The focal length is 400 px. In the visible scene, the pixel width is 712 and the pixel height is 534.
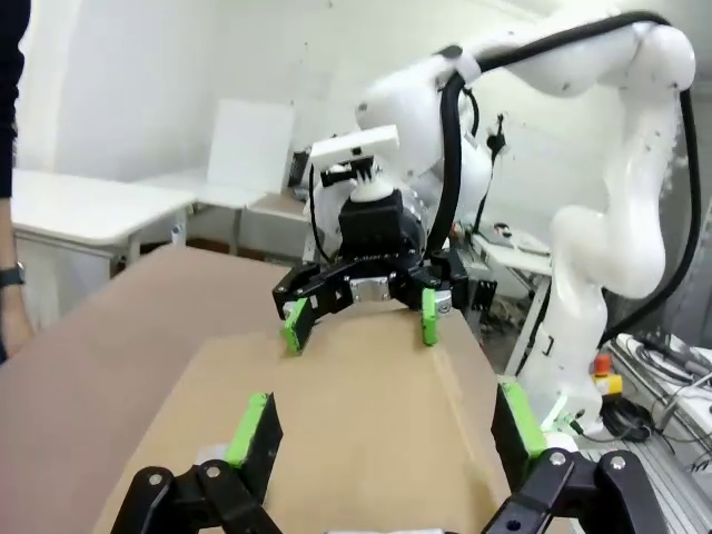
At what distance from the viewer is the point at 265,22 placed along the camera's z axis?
8.751 ft

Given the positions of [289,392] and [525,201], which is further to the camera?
[525,201]

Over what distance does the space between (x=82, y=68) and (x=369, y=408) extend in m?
1.904

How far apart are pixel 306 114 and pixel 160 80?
3.954ft

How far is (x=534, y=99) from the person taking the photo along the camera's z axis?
292.1 cm

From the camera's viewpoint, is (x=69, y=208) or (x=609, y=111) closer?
(x=69, y=208)

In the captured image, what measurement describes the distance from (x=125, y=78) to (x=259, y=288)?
1.788 meters

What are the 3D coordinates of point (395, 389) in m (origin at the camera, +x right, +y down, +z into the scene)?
(0.023, 0.068, 0.228)

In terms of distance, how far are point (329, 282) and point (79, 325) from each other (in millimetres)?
343

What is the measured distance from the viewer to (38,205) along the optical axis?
0.816 meters

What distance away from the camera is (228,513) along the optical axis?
0.082 meters

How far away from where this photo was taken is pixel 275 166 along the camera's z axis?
78.38 inches

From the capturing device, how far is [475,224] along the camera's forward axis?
220.1 cm

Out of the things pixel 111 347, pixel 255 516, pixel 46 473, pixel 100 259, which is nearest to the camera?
pixel 255 516

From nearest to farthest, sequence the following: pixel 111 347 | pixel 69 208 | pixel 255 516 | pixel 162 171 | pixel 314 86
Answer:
pixel 255 516
pixel 111 347
pixel 69 208
pixel 162 171
pixel 314 86

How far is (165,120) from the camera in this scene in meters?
2.314

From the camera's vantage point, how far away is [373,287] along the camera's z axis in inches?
12.55

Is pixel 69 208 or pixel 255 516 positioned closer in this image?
pixel 255 516

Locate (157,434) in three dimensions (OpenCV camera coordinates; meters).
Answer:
(-0.122, 0.099, 0.214)

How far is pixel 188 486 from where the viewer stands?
93 mm

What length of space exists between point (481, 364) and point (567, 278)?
21.3 centimetres

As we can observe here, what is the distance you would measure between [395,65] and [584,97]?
1.702 metres

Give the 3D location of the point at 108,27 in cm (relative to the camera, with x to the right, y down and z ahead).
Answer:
(-115.4, -114.5, 137.7)
